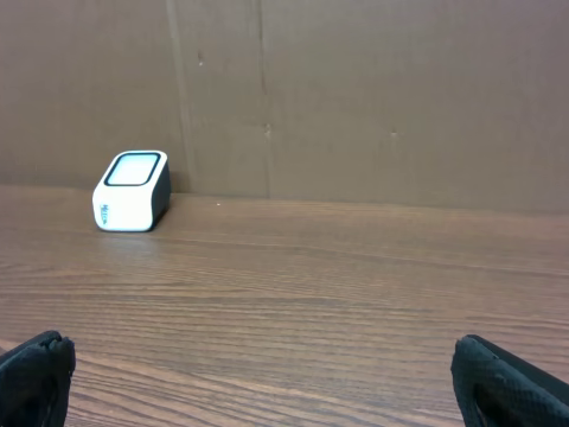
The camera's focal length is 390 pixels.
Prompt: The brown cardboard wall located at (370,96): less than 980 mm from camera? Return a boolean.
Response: True

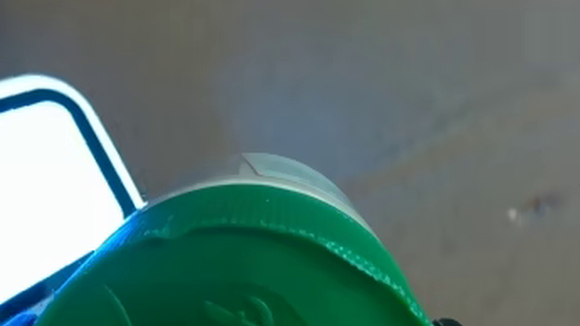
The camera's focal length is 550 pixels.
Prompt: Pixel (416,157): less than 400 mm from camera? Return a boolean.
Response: True

